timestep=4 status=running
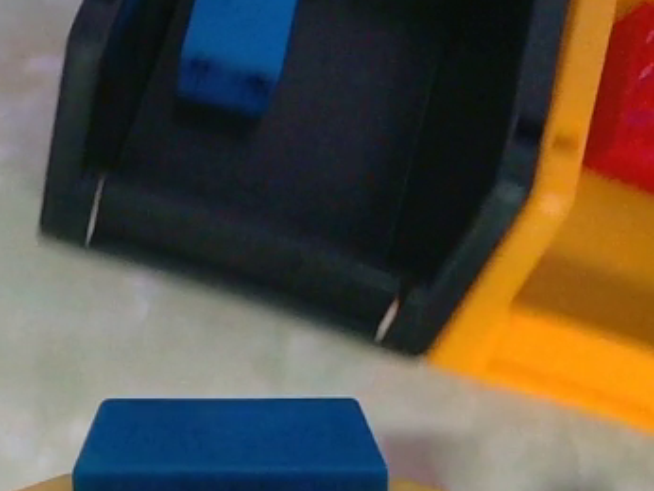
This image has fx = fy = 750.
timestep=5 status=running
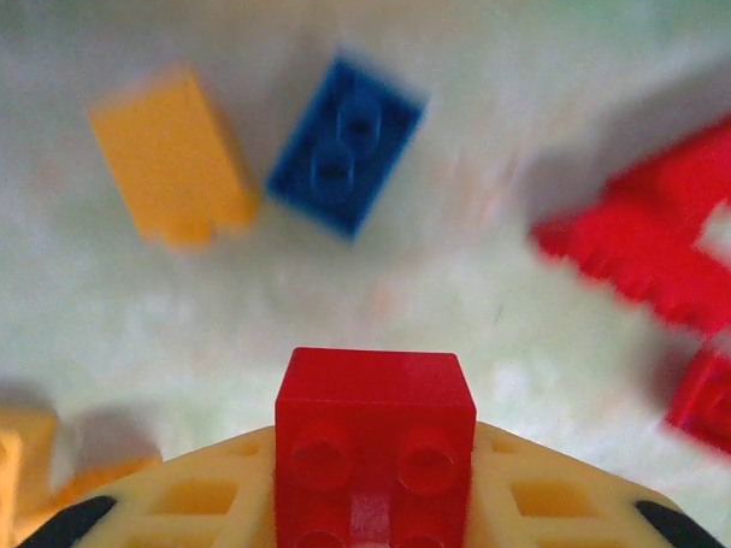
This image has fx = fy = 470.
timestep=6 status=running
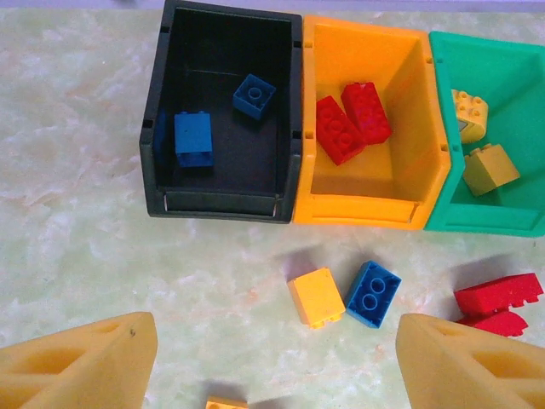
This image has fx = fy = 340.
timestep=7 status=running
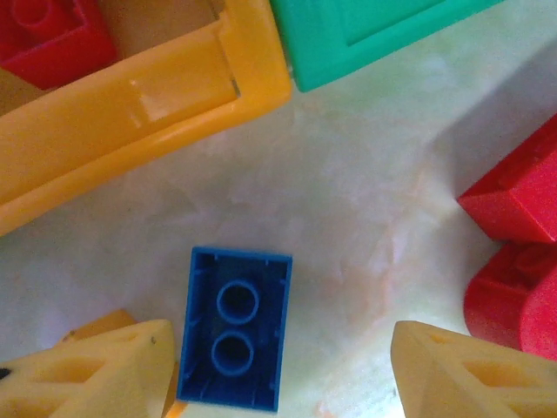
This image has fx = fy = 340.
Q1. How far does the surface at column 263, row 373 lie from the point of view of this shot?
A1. 110 mm.

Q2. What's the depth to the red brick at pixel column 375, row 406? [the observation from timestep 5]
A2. 74 mm.

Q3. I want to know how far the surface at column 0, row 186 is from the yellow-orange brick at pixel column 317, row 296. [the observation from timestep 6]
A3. 295 mm.

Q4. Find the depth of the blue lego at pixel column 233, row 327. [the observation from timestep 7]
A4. 115 mm.

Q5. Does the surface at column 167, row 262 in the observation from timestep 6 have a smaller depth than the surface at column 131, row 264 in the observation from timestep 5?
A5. No.

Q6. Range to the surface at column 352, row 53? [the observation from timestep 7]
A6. 97 mm.

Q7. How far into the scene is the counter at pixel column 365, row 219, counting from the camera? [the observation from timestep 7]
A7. 128 mm.

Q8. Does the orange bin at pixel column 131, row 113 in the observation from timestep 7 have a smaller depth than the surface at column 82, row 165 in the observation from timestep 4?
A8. Yes.

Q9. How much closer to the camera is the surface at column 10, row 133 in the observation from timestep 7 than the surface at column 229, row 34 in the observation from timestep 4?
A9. 141 mm.

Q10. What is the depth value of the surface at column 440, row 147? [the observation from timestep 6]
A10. 277 mm.

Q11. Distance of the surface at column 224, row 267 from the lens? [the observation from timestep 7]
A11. 117 mm.

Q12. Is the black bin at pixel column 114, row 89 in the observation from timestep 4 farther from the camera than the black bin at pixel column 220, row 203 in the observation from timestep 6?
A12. No.

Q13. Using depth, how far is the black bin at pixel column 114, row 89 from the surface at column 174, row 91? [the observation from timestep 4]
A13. 53 mm.

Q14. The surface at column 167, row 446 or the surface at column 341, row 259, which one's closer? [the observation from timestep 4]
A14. The surface at column 167, row 446.

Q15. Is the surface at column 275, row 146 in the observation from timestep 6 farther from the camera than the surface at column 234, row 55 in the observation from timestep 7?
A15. Yes.

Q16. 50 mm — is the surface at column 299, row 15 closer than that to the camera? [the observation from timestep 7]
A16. No.

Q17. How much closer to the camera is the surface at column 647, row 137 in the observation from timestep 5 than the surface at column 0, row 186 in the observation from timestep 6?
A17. 127 mm.

